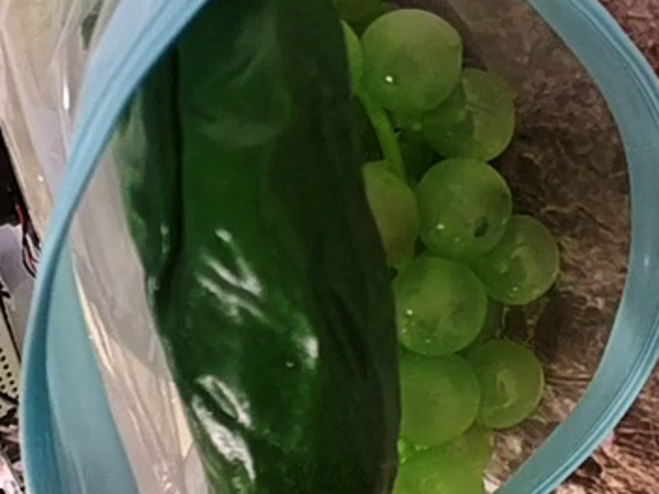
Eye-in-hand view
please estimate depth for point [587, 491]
14.4cm
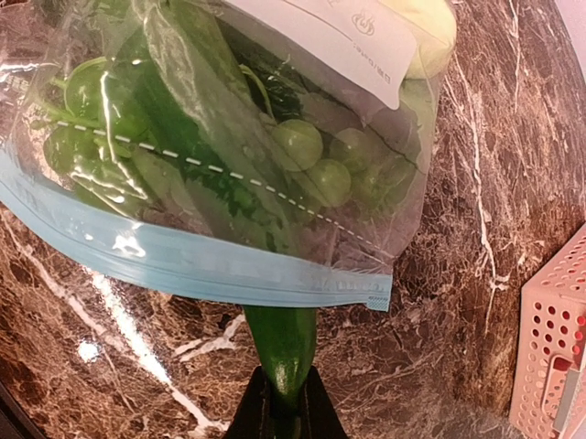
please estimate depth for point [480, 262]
20.5cm
